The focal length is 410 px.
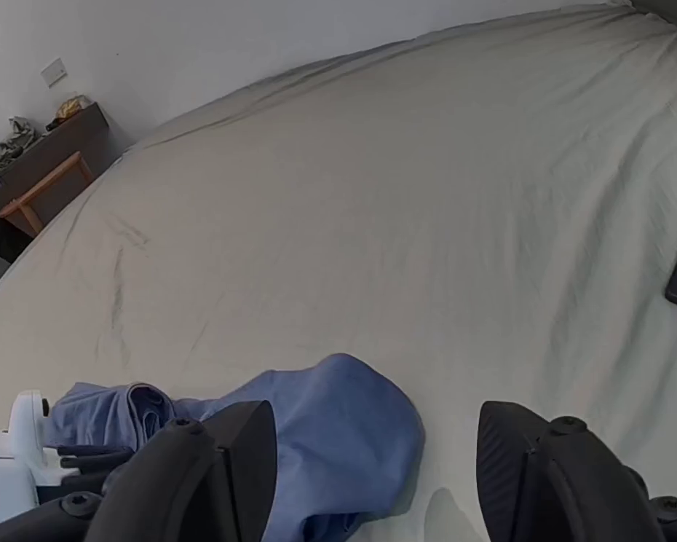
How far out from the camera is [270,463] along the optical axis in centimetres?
11.3

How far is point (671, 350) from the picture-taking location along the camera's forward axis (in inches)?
9.74

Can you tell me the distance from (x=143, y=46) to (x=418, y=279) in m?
1.661

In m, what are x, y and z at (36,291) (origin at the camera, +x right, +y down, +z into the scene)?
(-0.701, 0.063, 0.801)

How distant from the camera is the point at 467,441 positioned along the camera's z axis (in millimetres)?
273

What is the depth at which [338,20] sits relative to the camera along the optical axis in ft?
4.180

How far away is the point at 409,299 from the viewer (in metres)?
0.396

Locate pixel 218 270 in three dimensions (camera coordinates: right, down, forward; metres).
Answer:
(-0.169, 0.001, 0.566)

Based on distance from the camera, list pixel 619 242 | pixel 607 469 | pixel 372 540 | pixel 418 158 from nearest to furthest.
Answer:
1. pixel 607 469
2. pixel 372 540
3. pixel 619 242
4. pixel 418 158

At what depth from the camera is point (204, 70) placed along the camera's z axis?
1486 millimetres

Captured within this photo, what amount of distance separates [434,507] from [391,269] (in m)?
0.251

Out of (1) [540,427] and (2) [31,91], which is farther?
(2) [31,91]

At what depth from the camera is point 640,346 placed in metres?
0.263

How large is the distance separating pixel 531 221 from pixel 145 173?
42.68 inches

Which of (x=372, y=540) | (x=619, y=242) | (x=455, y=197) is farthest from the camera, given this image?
(x=455, y=197)

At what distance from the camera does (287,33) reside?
1334 millimetres

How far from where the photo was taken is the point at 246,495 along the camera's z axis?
0.307ft

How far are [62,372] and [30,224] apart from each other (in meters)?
1.138

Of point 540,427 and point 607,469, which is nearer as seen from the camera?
point 607,469

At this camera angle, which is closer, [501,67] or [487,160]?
[487,160]

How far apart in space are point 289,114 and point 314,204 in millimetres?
515

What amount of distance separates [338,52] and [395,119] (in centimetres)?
80.2

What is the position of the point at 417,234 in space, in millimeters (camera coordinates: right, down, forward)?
(90, -42, 466)
